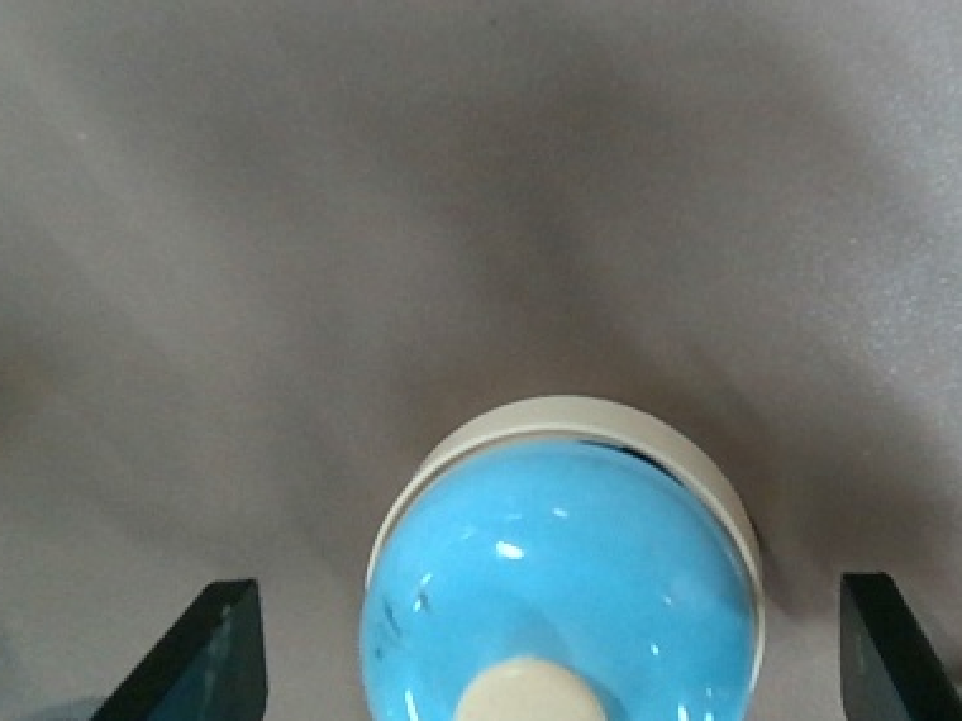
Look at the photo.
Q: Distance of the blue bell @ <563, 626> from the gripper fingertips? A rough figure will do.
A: Distance is 4 cm.
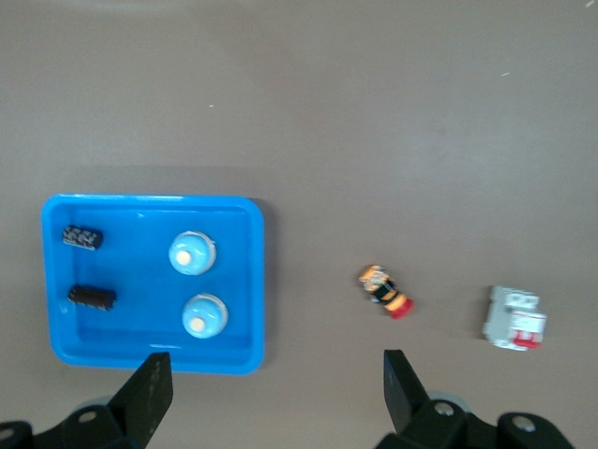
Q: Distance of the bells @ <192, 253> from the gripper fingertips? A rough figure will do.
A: Distance is 37 cm.
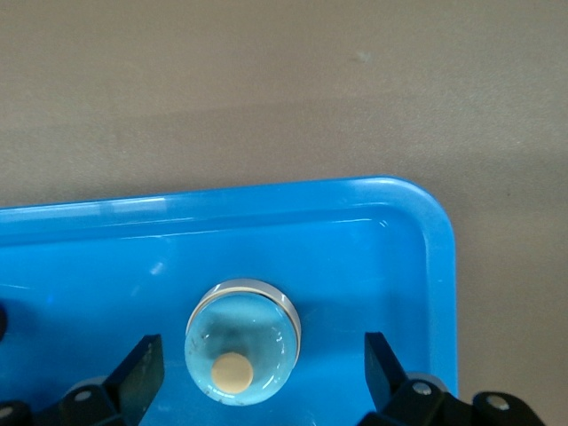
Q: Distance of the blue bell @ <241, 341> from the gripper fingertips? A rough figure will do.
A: Distance is 1 cm.
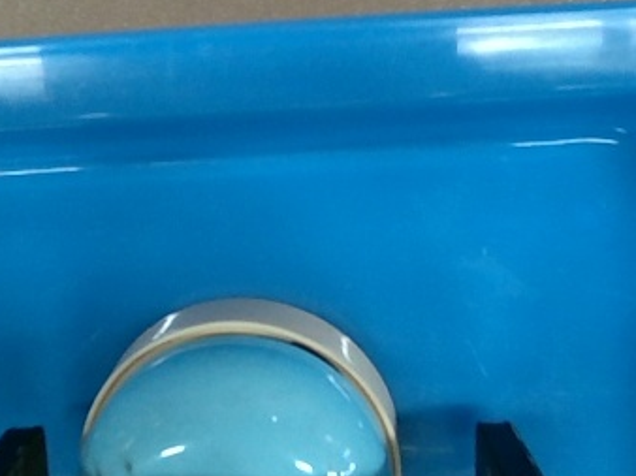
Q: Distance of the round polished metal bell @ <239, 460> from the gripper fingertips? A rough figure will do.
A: Distance is 5 cm.
